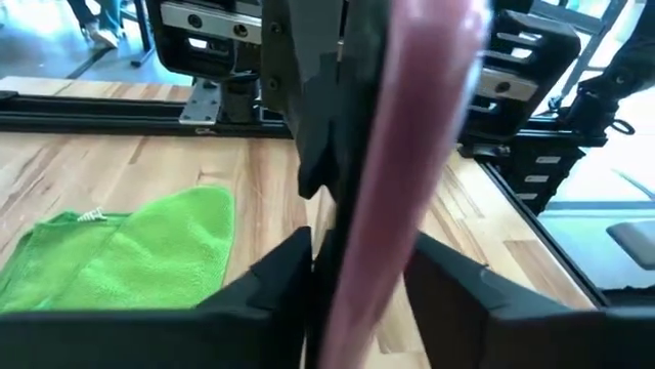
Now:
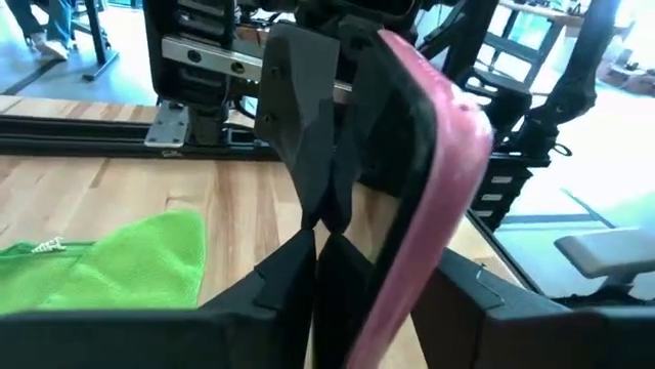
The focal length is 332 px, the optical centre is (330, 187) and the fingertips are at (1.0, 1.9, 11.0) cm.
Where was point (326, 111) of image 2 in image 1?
[328, 68]
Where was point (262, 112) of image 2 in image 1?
[266, 76]
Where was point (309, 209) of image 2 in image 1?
[309, 169]
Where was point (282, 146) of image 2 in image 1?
[289, 113]
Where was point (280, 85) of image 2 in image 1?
[282, 44]
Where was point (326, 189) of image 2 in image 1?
[325, 148]
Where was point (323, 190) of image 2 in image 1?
[322, 150]
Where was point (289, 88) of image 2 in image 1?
[290, 46]
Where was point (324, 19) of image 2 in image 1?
out of view
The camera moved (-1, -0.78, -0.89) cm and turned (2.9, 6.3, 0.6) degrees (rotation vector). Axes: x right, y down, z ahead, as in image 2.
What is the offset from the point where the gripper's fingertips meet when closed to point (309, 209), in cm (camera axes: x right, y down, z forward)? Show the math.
In image 1: (309, 169)
Lens distortion: small
Without the rotation = (309, 169) rotated by (-2.9, -6.3, -0.6) degrees = (272, 186)
Disparity in x = 272 - 309 = -37 px
Pixels from centre = 272 - 330 = -58 px
Depth = (focal length * move right - pixels from centre * move ahead) / disparity = (332 * (-1) - (-58) * (-0.89)) / (-37) = (-332 - 51.62) / (-37) = -383.62 / (-37) = 10.4 cm
Right of the camera = (x - centre x) * depth / focal length = (309 - 330) * 10.4 / 332 = -0.7 cm
Down from the camera = (y - centre y) * depth / focal length = (209 - 187) * 10.4 / 332 = 0.7 cm
From the fingertips = (right, down, depth) - fingertips = (-0.7, 0.7, 10.4) - (1.0, 1.9, 11.0) = (-1.7, -1.2, -0.6) cm
Would closing now pinch that exact spot? maybe
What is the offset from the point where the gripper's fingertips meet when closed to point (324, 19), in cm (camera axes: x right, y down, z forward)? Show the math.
In image 1: out of view, so can't triangulate
Estimated depth ~ 15.9 cm
Right of the camera = (x - centre x) * depth / focal length = (324 - 330) * 15.9 / 332 = -0.3 cm
Down from the camera = (y - centre y) * depth / focal length = (19 - 187) * 15.9 / 332 = -8.0 cm
From the fingertips = (right, down, depth) - fingertips = (-0.3, -8.0, 15.9) - (1.0, 1.9, 11.0) = (-1.3, -9.9, 4.9) cm
Would closing now pinch that exact spot? no
